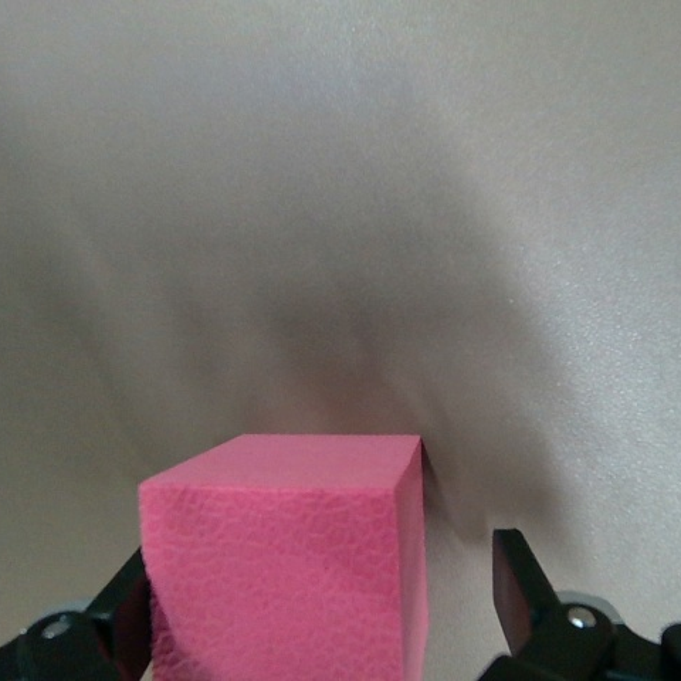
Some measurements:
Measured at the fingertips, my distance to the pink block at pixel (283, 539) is 0.051 m.
